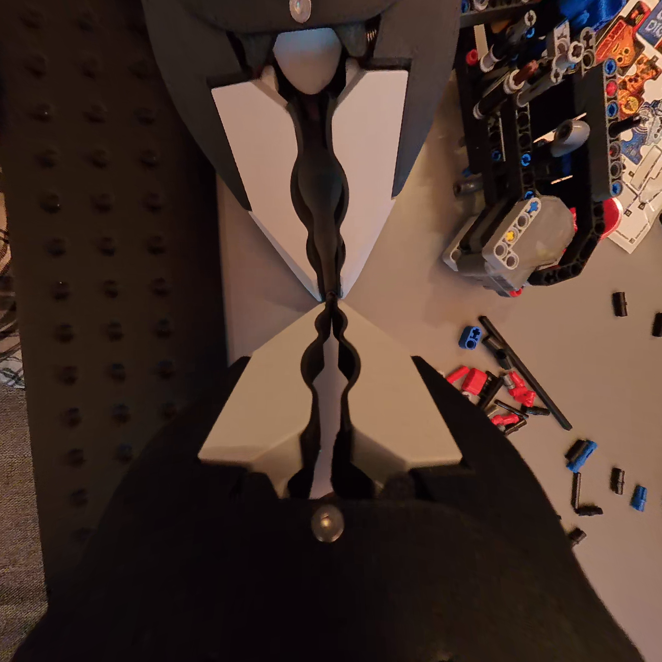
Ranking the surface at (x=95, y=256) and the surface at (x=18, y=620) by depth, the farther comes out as the surface at (x=18, y=620).
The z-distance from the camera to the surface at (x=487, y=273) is 0.139 m.
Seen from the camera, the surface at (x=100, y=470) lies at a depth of 0.144 m.
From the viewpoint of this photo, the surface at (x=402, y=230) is 0.172 m away.
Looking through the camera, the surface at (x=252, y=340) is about 0.167 m away.
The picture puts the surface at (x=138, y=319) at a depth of 0.143 m.
